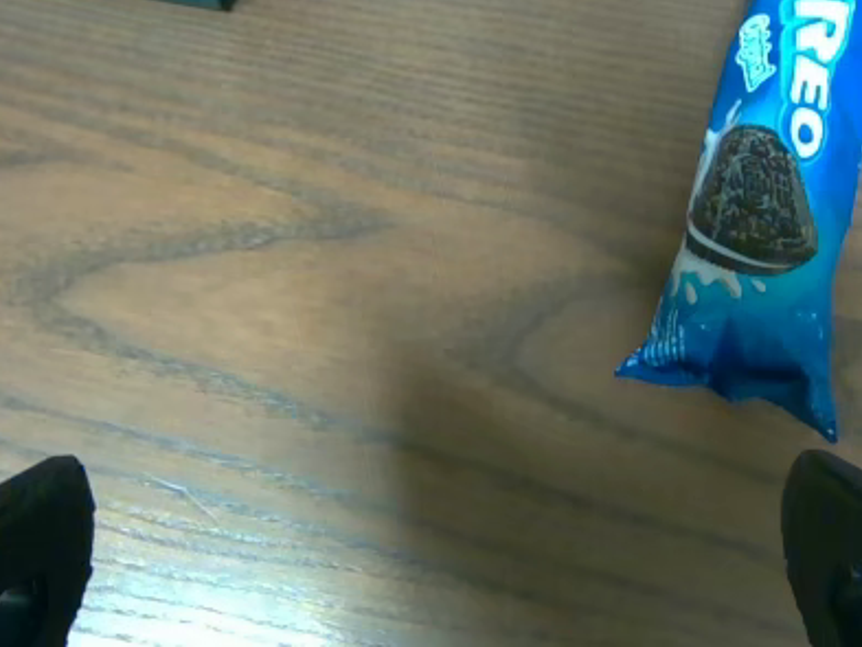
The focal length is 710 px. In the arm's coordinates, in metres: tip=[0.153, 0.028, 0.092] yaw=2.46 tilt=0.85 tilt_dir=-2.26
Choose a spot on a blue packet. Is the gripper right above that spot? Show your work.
Blue packet: at (742, 327)
Spot straight below the gripper: (424, 541)
Error right in the image ≈ 0.079 m
Error up in the image ≈ 0.047 m
Image right, in the arm's axes = (cos(yaw), sin(yaw)) = (cos(2.46), sin(2.46)) = (-0.777, 0.630)
Image up, in the arm's axes = (-sin(yaw), cos(yaw)) = (-0.630, -0.777)
Move = error right × image right + error up × image up = 0.079 × (-0.777, 0.630) + 0.047 × (-0.630, -0.777) = (-0.091, 0.013) m
Target = tip + move = (0.153, 0.028) + (-0.091, 0.013) = (0.062, 0.041) m
Length of the move = √((-0.091)² + 0.013²) = 0.092 m
Lined up (within 0.02 m)? 0.092 ≥ 0.02, so no
